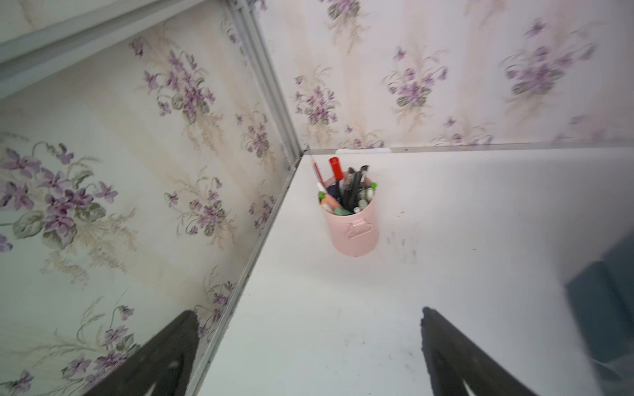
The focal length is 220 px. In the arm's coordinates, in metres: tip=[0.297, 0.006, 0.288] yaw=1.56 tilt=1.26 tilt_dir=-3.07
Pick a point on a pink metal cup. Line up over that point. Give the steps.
Pink metal cup: pixel (353, 230)
Spot straight below the gripper: (364, 395)
Error right in the picture ≈ 0.019 m (measured parallel to the ground, though from here the point appears left of the landing spot)
Error up in the picture ≈ 0.182 m
Picture right, in the arm's axes = (cos(yaw), sin(yaw)) = (cos(1.56), sin(1.56)) = (0.011, 1.000)
Picture up, in the arm's axes = (-sin(yaw), cos(yaw)) = (-1.000, 0.011)
Move = error right · picture right + error up · picture up = 0.019 · (0.011, 1.000) + 0.182 · (-1.000, 0.011) = (-0.182, 0.021) m
Goal = tip + move = (0.297, 0.006) + (-0.182, 0.021) = (0.115, 0.027) m
Distance to move = √((-0.182)² + 0.021²) = 0.183 m
Lined up before the move (within 0.02 m)? 0.183 ≥ 0.02, so no
